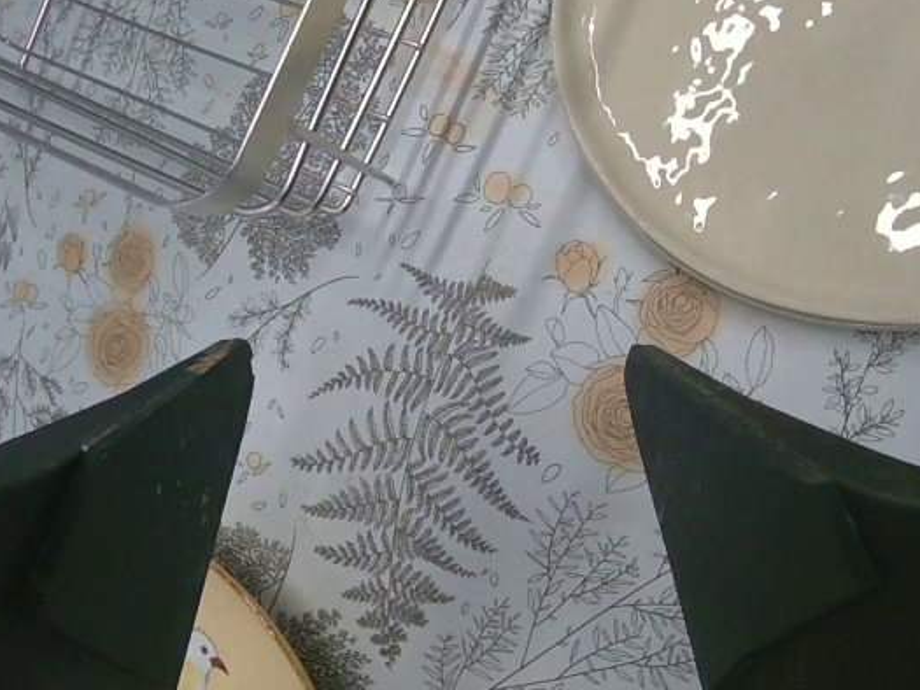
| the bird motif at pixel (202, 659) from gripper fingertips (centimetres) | 22.2 |
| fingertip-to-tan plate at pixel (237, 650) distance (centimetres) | 20.4 |
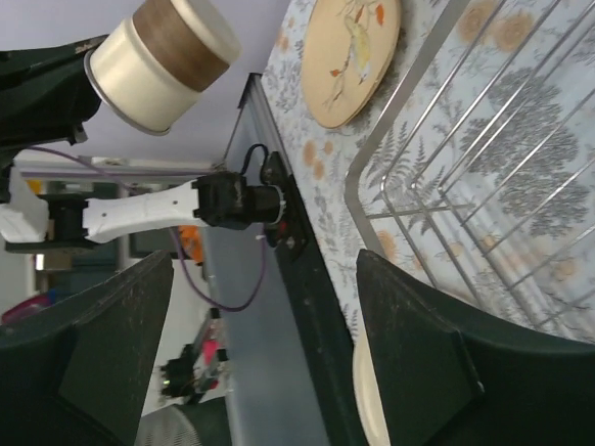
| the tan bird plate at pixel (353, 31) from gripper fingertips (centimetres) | 43.1 |
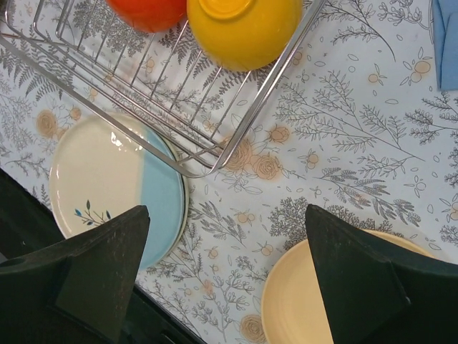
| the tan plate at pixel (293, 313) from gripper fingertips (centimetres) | 23.7 |
